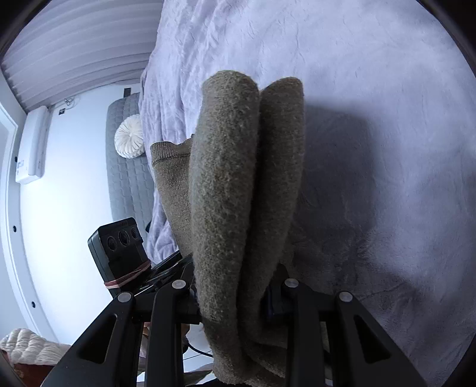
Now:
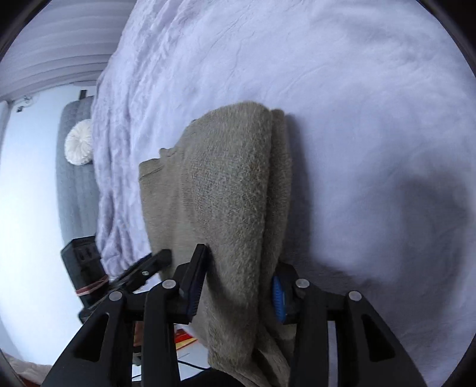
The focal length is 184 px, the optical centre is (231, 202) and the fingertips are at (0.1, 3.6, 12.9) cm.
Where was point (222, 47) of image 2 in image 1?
[278, 31]
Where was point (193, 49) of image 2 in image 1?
[246, 35]
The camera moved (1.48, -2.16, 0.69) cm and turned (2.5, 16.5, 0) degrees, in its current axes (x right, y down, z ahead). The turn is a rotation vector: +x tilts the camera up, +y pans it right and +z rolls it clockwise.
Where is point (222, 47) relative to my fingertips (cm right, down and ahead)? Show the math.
In image 1: (278, 31)
Lens distortion: too large to triangulate
Estimated depth ≈ 14.9 cm
Right of the camera ≈ -1.0 cm
Down from the camera ≈ -17.1 cm
Offset = (right, down, depth) − fingertips = (-1.0, -17.1, 14.9) − (0.1, 3.6, 12.9) = (-1.1, -20.7, 2.0) cm
Between the fingers? no
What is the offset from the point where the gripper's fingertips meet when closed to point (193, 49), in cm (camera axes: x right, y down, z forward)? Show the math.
In image 1: (246, 35)
Lens distortion: too large to triangulate
Estimated depth ≈ 18.5 cm
Right of the camera ≈ -5.2 cm
Down from the camera ≈ -21.1 cm
Offset = (right, down, depth) − fingertips = (-5.2, -21.1, 18.5) − (0.1, 3.6, 12.9) = (-5.3, -24.7, 5.6) cm
Between the fingers? no
